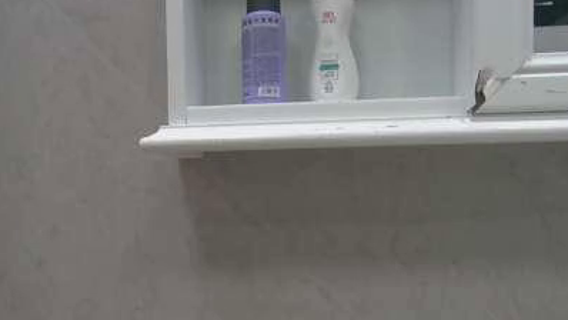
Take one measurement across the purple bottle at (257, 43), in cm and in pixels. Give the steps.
Physical size: about 4.4 cm
Opposite edges: (241, 43), (286, 43)
Apparent size = 286 - 241 = 45 px
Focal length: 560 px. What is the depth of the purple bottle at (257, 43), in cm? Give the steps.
Depth = focal length * physical size / apparent size = 560 * 4.4 / 45 = 54.8 cm
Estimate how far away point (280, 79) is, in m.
0.557
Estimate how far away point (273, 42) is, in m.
0.554
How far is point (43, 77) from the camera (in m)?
0.648
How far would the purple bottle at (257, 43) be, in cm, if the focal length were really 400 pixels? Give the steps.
Depth = focal length * physical size / apparent size = 400 * 4.4 / 45 = 39.1 cm
